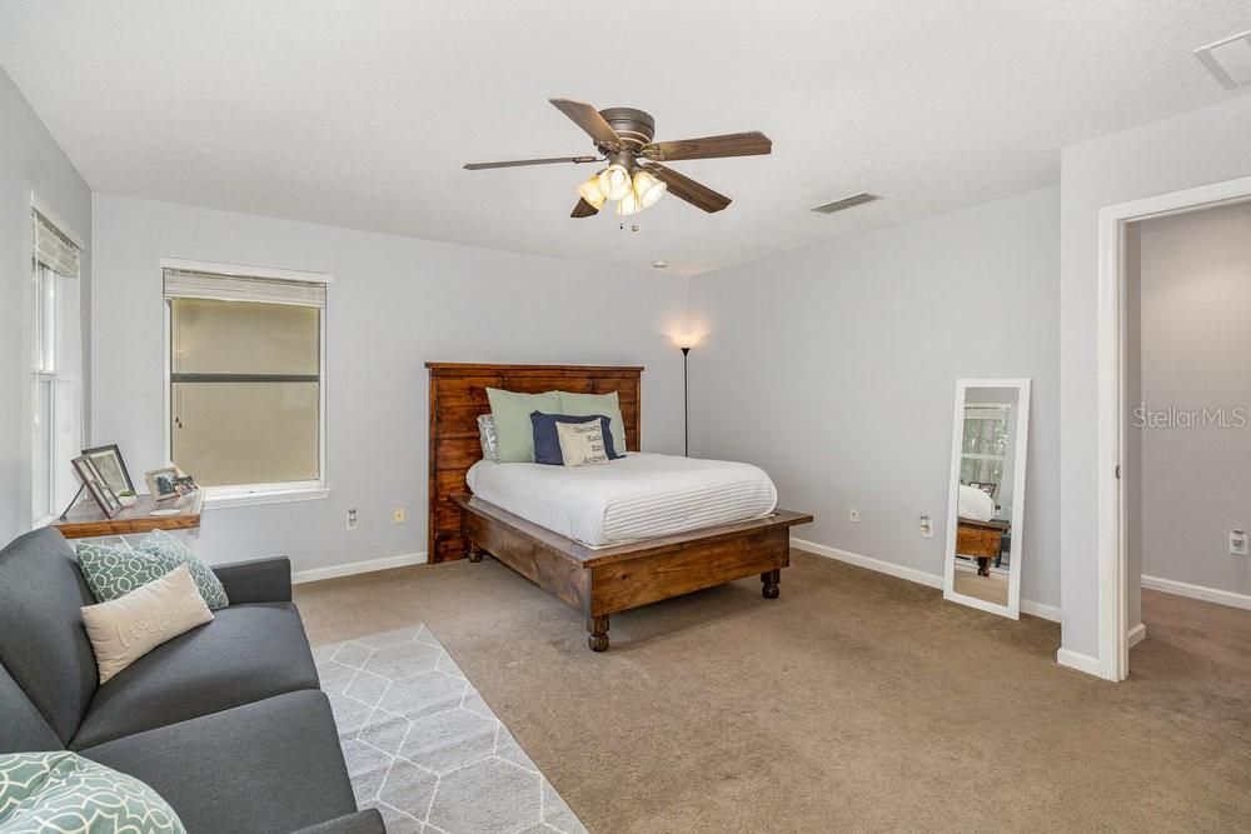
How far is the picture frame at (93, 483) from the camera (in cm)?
273.4
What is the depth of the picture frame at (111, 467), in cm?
309.8
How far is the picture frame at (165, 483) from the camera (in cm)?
321.1
